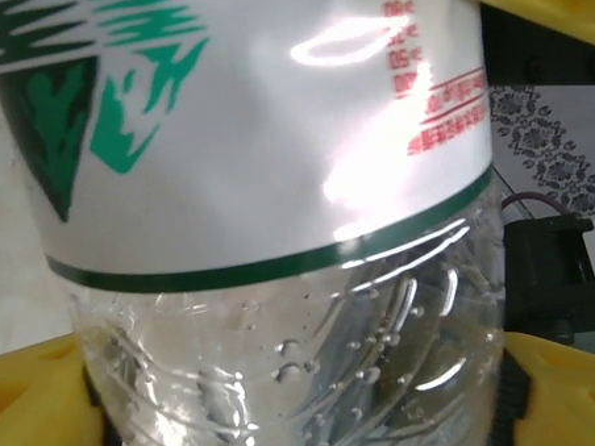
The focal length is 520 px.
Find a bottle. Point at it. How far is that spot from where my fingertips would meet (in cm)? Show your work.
Where the fingertips would meet: at (307, 356), depth: about 9.4 cm
Bottle: at (242, 100), depth: about 5.2 cm
Forward = object depth - fingertip depth = 5.2 - 9.4 = -4.2 cm
Right of the fingertips: about -0.7 cm
Down from the fingertips: about -4.1 cm
Straight-line distance = sqrt(forward^2 + right^2 + down^2) = sqrt((-4.2)^2 + (-0.7)^2 + (-4.1)^2) = 5.9 cm
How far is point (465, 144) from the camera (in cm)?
6.3
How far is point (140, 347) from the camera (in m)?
0.063
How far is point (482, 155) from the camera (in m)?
0.066
